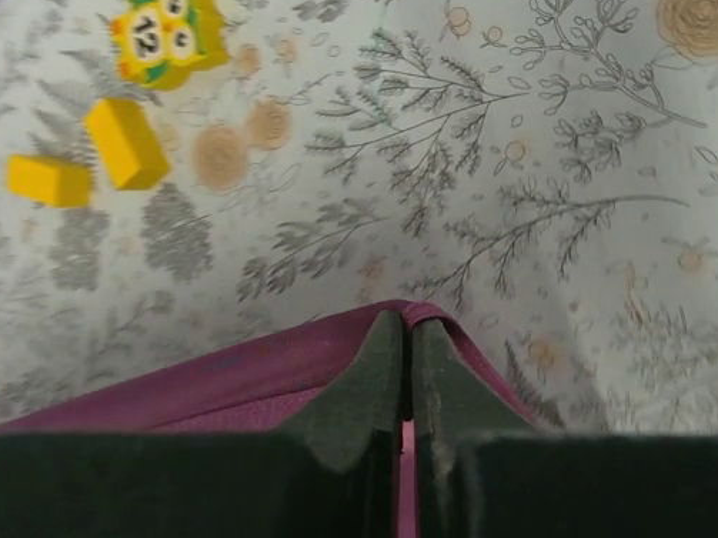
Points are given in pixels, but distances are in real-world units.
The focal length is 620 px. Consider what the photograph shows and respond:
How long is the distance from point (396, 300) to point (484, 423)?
23.9 cm

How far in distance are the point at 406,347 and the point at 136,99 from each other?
333 mm

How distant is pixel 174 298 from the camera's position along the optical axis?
0.398 m

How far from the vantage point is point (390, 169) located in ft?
1.023

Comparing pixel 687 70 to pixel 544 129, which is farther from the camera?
pixel 544 129

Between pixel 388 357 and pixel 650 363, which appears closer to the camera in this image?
pixel 388 357

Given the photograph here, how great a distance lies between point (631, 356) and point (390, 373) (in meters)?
0.200

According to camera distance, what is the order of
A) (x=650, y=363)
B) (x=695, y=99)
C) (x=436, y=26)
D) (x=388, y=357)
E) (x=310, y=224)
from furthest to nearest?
(x=310, y=224) → (x=436, y=26) → (x=650, y=363) → (x=695, y=99) → (x=388, y=357)

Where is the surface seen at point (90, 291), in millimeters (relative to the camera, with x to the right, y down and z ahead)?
(-181, 15, 436)

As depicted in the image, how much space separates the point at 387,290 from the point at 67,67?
270 mm

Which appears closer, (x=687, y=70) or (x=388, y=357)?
(x=388, y=357)

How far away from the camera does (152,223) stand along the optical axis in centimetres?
39.8

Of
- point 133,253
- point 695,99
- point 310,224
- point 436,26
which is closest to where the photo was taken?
point 695,99

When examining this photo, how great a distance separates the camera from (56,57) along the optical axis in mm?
424

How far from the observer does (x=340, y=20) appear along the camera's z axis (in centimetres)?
31.5

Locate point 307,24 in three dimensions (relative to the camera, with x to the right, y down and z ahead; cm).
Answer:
(-2.7, -12.9, 32.5)

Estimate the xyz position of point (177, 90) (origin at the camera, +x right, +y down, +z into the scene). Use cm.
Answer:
(-10.7, -10.7, 37.5)

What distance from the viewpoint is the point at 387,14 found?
302 mm

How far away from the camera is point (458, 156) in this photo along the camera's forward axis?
29.3 cm

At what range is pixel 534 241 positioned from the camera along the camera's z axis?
280mm

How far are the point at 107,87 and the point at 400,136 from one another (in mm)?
210

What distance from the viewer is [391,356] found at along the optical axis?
0.111 m

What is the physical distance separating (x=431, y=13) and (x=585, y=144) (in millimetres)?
98
